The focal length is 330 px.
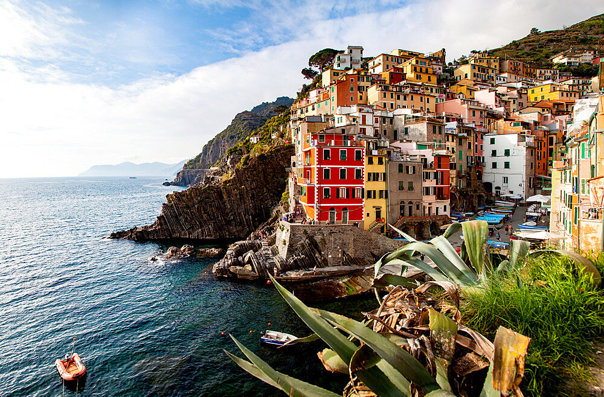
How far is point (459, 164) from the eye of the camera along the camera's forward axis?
182 feet

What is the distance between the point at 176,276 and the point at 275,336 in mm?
21484

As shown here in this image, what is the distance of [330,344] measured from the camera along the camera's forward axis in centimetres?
353

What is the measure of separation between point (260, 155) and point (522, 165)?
154 feet

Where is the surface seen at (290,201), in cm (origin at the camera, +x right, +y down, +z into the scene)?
(-180, 44, 5406)

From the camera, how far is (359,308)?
30438mm

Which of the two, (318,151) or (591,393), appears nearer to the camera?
(591,393)

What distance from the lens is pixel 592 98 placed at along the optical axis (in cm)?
1694

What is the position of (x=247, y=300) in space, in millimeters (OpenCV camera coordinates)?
(-5377, 10071, 32938)

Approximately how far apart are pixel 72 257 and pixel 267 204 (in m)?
33.6

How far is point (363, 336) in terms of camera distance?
10.7 feet

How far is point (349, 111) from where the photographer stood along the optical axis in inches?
2196

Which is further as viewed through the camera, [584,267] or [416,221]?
[416,221]

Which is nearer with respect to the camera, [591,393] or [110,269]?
[591,393]

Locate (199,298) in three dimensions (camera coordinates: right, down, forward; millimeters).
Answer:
(-10367, 10184, 33906)

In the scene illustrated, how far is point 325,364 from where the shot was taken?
4.21 metres

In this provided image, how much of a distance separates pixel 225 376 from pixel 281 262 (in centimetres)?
1787

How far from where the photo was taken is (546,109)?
244 ft

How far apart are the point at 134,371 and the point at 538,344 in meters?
25.3

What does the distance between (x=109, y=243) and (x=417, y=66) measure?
7519 cm

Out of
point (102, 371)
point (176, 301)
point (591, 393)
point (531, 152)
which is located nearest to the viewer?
point (591, 393)

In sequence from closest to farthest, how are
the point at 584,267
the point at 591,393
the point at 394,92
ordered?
1. the point at 591,393
2. the point at 584,267
3. the point at 394,92

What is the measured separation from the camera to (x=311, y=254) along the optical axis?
3906cm
